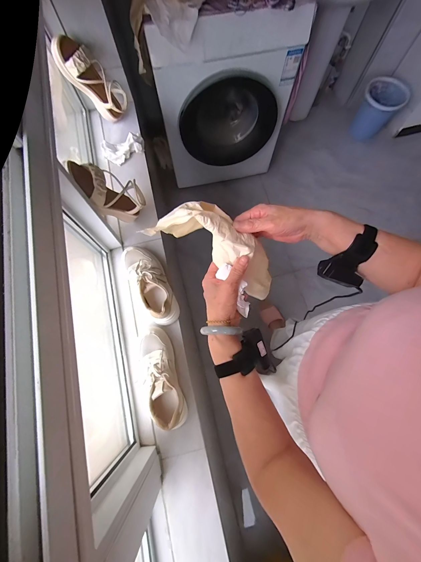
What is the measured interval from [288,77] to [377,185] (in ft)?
3.325

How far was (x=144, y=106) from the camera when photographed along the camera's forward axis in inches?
62.39

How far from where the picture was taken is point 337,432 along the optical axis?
0.231m

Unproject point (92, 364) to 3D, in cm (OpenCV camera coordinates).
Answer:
(-30.3, 21.5, 62.9)

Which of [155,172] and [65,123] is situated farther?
[155,172]

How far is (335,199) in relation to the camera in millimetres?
1623

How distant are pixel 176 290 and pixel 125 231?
57.1 cm

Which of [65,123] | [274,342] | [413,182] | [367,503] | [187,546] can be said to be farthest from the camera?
[413,182]

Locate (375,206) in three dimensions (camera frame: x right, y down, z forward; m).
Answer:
(1.105, -0.498, 1.636)

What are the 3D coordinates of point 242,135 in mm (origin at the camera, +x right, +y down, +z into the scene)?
(163, -734, 1238)

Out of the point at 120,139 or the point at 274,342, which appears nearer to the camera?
the point at 120,139

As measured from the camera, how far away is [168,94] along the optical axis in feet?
3.297

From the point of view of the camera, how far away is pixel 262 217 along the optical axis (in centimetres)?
39.8

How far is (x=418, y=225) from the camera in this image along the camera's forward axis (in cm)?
164.2

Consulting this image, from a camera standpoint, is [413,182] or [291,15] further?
[413,182]

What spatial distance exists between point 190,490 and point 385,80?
2295 millimetres

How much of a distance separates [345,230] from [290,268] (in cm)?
102.4

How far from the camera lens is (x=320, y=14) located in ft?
3.516

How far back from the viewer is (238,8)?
79.9 cm

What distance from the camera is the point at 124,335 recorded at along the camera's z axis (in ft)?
2.347

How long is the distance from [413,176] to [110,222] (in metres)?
2.007

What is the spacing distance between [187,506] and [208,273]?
1.980 ft

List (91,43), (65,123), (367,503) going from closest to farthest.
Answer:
1. (367,503)
2. (91,43)
3. (65,123)
